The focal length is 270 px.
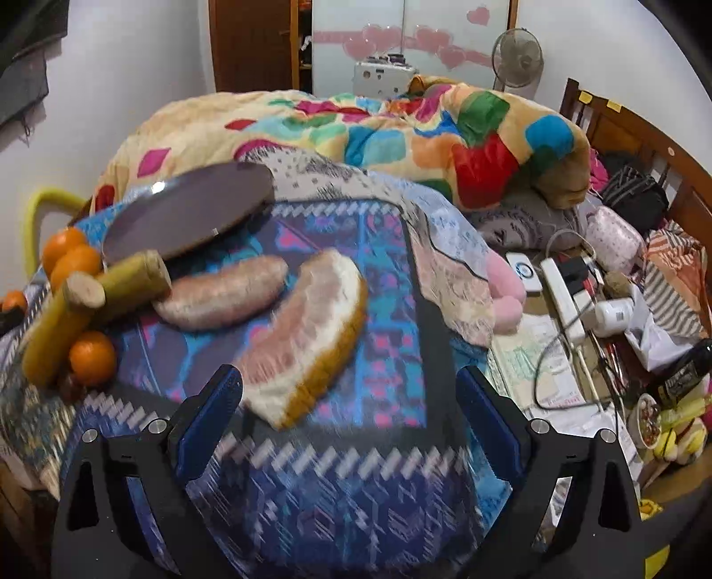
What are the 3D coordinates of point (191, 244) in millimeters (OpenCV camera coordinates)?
(-114, -37, 177)

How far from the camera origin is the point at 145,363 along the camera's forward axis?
0.447 ft

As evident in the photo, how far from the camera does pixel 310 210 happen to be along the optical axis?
0.793 ft

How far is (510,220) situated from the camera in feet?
1.543

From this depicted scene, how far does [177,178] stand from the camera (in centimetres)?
28.1

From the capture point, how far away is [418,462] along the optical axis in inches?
4.32

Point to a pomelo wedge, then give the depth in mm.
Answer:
(306, 342), 133 mm

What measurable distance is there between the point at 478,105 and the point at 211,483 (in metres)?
0.722

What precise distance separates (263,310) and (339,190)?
15.0 cm

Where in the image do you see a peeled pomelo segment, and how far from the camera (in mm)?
(220,294), 151 mm

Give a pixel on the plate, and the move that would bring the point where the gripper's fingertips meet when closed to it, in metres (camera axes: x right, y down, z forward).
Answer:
[191,211], offset (-0.161, -0.123, 0.112)

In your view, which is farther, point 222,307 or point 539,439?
point 222,307

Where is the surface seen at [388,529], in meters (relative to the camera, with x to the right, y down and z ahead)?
(0.018, 0.104, 0.088)

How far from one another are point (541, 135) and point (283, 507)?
1.918ft

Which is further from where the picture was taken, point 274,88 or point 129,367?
point 274,88

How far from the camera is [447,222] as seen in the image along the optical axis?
1.391 ft

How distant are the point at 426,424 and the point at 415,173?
0.427m

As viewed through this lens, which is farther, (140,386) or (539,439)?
(140,386)

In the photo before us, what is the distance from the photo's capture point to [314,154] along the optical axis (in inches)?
15.53

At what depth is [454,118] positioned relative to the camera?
54.0 centimetres

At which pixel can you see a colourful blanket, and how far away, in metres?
(400, 129), 0.509 metres
